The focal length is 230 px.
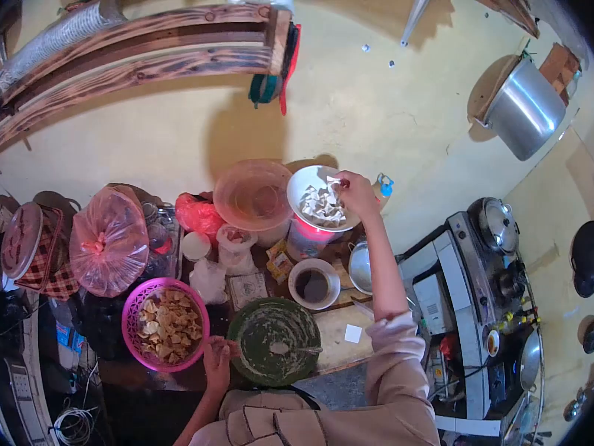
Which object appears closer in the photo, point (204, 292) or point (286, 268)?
point (204, 292)

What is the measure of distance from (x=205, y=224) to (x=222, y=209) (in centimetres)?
6.8

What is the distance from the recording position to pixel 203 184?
68.0 cm

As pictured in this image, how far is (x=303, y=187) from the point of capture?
57.8 centimetres

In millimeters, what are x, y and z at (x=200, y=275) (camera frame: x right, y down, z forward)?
(-245, 134, 536)

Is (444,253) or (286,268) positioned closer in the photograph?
(286,268)

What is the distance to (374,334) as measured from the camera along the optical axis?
356mm

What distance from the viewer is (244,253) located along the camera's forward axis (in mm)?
630

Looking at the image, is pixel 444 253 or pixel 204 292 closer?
pixel 204 292

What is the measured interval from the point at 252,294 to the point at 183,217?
30.2 cm

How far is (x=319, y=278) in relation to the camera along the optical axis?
3.216 ft

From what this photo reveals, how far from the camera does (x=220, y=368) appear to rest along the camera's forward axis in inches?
14.05

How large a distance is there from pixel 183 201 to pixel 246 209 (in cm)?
22.6

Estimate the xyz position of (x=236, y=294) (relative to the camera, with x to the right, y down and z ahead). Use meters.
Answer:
(-0.170, 0.203, 0.610)

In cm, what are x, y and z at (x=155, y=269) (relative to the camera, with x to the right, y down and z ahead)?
(-44.2, 14.6, 60.8)

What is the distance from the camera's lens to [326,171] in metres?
0.577

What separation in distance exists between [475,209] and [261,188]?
1.316 metres

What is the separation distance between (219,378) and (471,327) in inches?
54.53

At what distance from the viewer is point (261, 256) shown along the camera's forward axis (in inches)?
26.65

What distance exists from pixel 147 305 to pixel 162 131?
0.478m

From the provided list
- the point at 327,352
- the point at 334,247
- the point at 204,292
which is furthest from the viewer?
the point at 334,247

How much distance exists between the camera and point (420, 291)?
1.519 metres

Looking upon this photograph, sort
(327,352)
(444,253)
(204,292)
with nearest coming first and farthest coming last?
(204,292) < (327,352) < (444,253)
